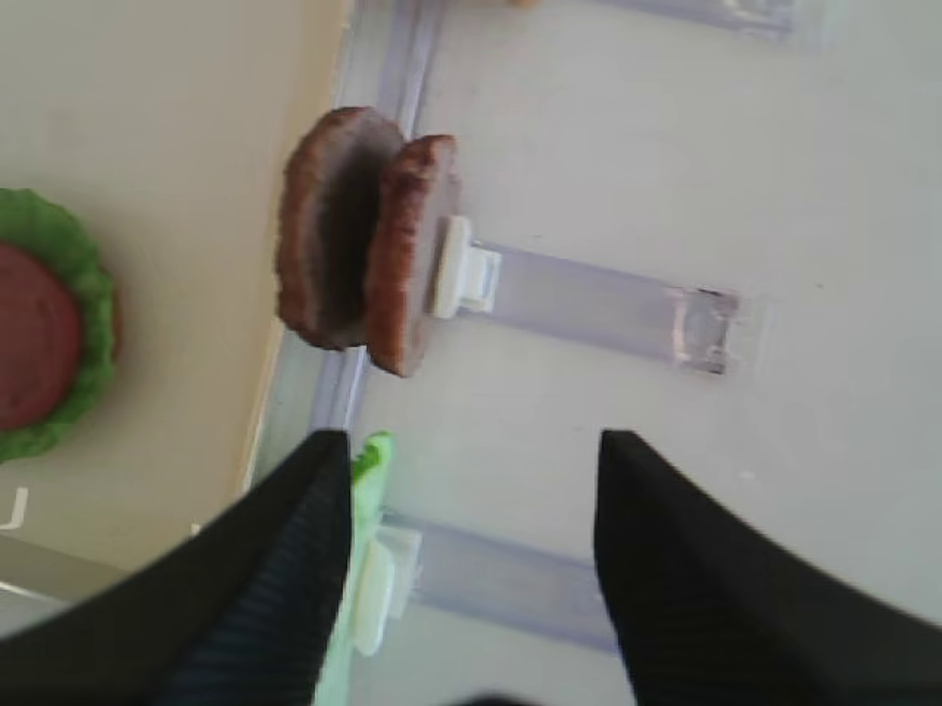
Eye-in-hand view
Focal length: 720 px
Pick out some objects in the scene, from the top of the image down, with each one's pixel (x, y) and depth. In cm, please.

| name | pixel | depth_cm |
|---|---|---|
| beige tray | [167, 127] | 33.0 |
| brown meat patty | [420, 190] | 22.5 |
| brown meat patty | [330, 205] | 23.9 |
| green lettuce leaf | [41, 228] | 30.9 |
| brown meat patty | [40, 321] | 29.9 |

